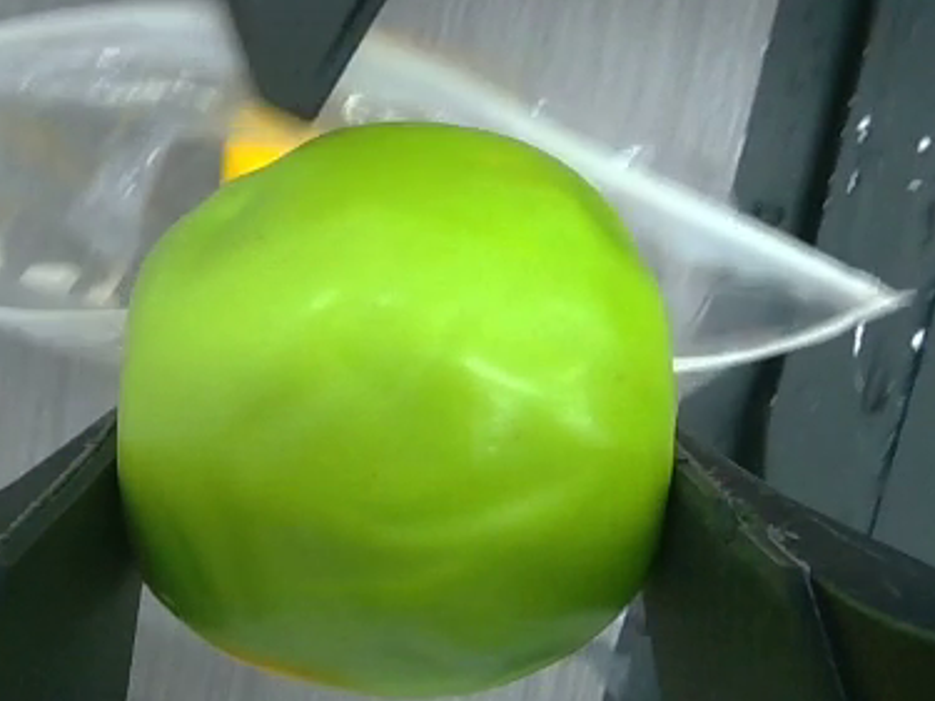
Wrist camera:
Determine whether the green apple is wider than 0.1 m. Return a boolean. -> False
